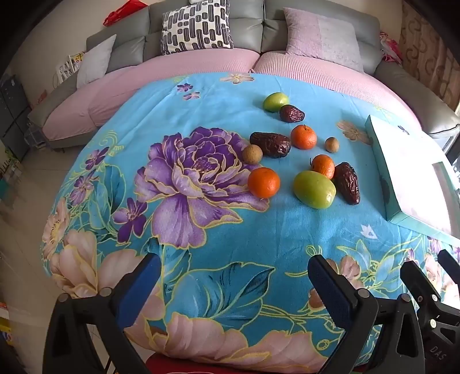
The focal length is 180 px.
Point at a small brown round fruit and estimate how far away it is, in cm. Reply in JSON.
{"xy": [253, 153], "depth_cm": 21.3}
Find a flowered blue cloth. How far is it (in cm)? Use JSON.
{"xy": [158, 182], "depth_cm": 21.1}
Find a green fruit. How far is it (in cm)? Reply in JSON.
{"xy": [313, 188], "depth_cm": 17.1}
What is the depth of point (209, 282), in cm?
14.9
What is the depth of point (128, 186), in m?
0.211
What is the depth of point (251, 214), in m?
0.188
